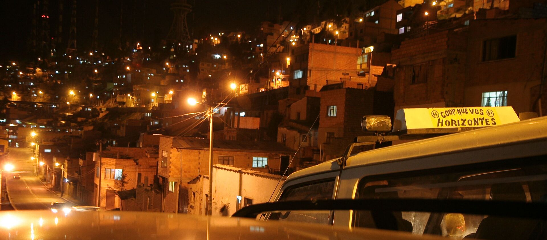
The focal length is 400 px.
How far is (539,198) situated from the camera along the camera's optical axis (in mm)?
1955

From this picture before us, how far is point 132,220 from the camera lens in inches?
98.3

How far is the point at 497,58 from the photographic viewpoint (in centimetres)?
1528

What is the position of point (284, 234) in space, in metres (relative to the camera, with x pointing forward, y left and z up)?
(2.09, -0.06, -0.60)

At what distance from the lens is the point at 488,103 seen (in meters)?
15.6

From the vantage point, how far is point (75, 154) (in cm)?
5606

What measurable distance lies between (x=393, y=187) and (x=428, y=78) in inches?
619

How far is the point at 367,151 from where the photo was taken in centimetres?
306

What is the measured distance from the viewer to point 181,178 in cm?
2673

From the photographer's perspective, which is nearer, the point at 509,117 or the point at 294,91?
the point at 509,117

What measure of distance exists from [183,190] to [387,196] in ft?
83.3

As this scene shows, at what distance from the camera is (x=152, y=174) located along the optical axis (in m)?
38.1

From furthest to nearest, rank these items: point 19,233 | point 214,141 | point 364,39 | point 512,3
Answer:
point 364,39
point 512,3
point 214,141
point 19,233

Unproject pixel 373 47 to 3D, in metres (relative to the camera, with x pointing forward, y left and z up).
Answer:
(46.22, -11.60, 8.49)

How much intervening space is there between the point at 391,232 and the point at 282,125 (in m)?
33.4

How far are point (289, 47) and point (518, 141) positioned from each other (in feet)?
226

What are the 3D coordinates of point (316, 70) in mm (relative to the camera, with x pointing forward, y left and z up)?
(42312, -4531, 5319)

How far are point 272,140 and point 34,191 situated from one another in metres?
34.6

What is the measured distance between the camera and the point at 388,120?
11.7ft

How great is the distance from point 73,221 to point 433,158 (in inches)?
83.8

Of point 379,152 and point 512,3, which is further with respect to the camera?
point 512,3

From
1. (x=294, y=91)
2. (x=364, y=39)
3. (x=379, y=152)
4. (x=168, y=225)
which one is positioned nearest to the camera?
(x=168, y=225)

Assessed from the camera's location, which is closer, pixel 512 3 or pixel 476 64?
pixel 476 64
